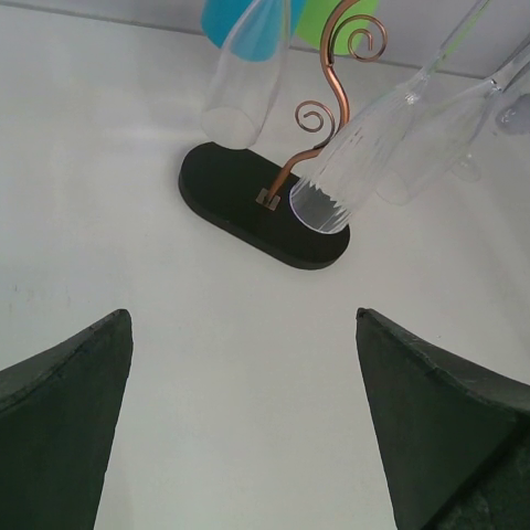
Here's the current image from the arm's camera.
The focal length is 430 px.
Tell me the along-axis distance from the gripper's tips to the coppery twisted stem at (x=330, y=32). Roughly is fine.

Around 0.29m

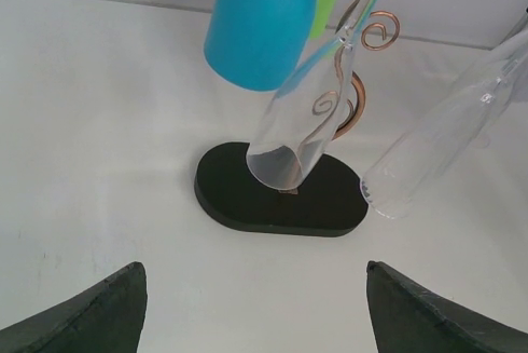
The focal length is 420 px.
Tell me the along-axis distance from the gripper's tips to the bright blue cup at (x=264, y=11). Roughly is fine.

Around 0.22m

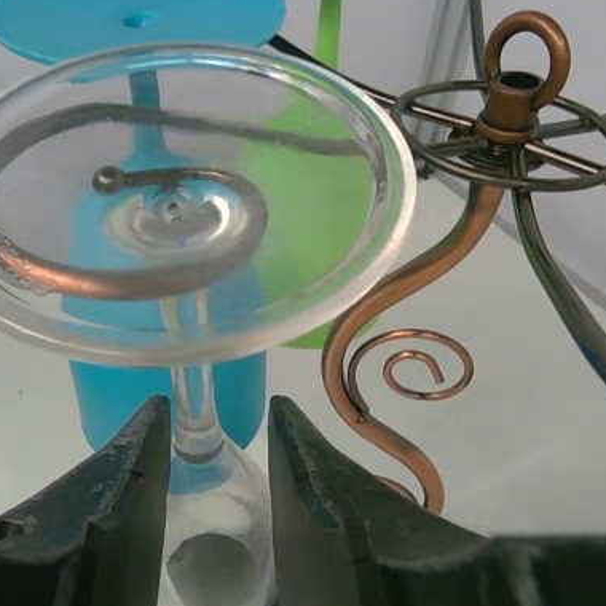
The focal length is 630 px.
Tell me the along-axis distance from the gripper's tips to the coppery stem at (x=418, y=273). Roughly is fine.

Around 0.05m

